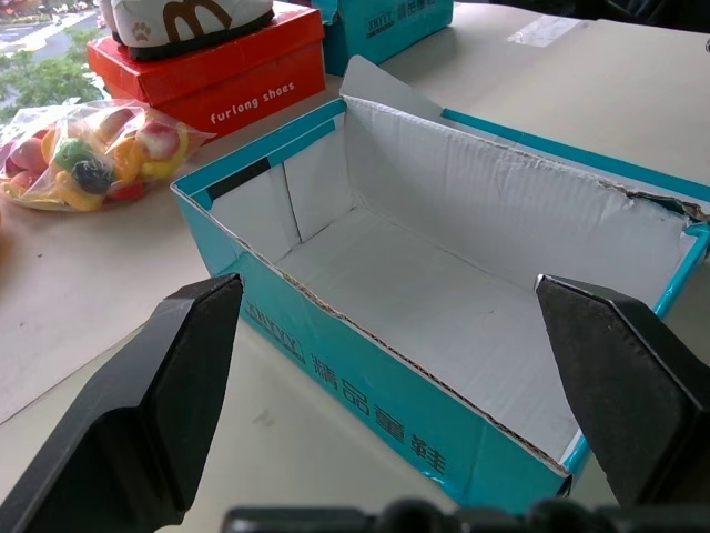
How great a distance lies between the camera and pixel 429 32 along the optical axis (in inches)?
21.76

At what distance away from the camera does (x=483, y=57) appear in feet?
1.635

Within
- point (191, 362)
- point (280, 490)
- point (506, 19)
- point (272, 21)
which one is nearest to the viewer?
point (191, 362)

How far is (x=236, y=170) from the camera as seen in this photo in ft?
0.761

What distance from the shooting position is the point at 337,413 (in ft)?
0.685

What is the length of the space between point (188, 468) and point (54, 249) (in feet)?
1.055

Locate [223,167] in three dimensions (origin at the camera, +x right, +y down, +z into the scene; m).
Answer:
(-0.069, -0.053, 0.225)

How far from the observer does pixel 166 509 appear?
6.8 cm

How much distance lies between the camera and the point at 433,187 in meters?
0.254

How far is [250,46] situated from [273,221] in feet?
0.691

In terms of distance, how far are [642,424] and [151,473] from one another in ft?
0.243

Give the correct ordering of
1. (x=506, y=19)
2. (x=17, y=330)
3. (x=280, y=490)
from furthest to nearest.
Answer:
(x=506, y=19) → (x=17, y=330) → (x=280, y=490)

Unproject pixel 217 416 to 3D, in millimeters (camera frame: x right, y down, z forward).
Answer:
(-26, 28, 82)

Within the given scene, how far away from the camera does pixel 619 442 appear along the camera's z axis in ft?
0.238

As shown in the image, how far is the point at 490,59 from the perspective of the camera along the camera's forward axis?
0.494 meters

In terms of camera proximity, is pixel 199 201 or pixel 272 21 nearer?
pixel 199 201

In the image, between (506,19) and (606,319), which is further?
(506,19)

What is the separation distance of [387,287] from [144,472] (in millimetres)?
205

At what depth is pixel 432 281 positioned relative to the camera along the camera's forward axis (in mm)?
261

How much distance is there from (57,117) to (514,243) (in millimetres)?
361

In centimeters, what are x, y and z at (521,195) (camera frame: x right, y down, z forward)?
(8.2, -3.7, 21.7)

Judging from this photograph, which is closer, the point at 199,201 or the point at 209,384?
the point at 209,384

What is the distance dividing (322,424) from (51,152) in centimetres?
28.1
